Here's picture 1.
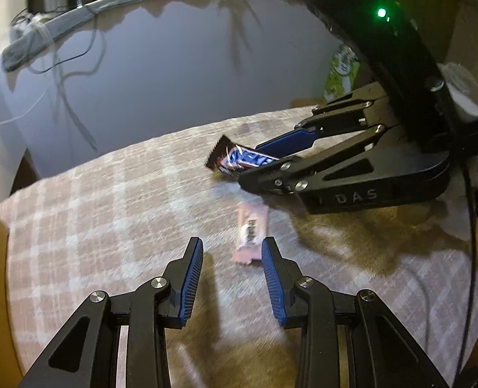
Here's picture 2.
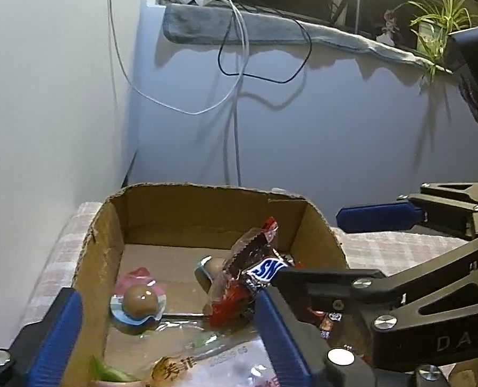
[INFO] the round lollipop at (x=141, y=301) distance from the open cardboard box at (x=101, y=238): 0.054 m.
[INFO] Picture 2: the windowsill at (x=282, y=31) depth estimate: 0.598 m.
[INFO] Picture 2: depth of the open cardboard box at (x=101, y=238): 0.217 m.
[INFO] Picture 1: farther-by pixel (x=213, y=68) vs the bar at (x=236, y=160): 0.367 m.
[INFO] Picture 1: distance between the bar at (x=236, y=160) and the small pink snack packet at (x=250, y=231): 0.057 m.
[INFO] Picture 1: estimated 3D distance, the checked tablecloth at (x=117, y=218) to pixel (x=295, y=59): 0.743 m.
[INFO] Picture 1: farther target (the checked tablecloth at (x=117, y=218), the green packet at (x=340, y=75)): The green packet.
